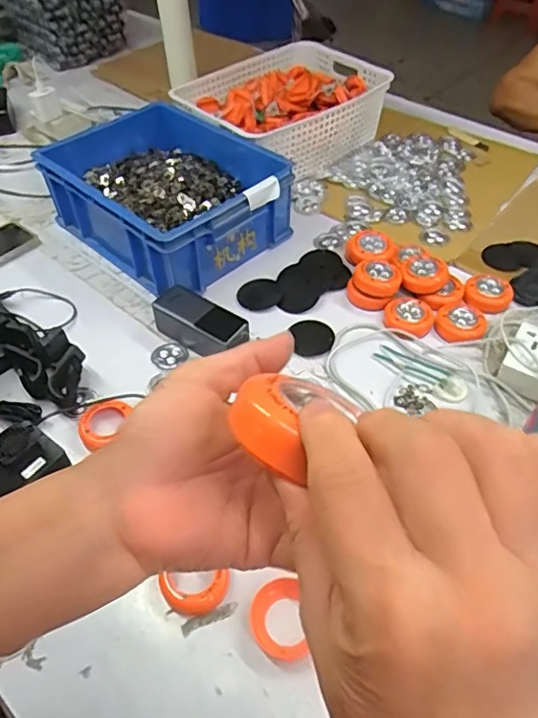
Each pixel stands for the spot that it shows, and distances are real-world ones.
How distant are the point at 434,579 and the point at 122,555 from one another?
13.4cm

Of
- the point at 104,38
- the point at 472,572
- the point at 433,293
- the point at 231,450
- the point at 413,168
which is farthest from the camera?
the point at 104,38

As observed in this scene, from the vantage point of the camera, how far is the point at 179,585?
51.5 centimetres

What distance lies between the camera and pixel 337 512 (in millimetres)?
152

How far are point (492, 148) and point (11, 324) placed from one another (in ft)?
3.151

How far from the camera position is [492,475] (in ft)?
0.489

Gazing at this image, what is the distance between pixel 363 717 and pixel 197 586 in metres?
0.399

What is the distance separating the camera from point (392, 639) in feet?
0.438

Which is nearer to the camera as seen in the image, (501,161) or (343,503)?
(343,503)

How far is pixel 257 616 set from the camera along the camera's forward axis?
0.496 metres

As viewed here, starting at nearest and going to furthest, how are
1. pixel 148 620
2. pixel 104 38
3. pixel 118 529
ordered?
pixel 118 529
pixel 148 620
pixel 104 38

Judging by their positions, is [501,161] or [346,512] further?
[501,161]

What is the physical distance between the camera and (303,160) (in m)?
0.977

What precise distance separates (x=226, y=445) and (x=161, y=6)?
135.3cm

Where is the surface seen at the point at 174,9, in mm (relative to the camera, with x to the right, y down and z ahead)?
(-218, -808, 1242)

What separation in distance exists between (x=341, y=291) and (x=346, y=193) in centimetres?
27.5

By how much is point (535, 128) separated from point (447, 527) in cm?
124.9

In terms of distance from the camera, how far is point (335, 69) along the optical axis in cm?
112.0

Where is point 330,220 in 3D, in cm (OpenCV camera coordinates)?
(10.7, -24.0, 93.3)

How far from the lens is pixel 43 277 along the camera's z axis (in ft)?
2.702

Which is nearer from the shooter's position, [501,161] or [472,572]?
[472,572]

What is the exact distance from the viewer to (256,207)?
0.781 meters

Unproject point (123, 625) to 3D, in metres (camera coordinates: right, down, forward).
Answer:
(-0.135, 0.246, 0.497)
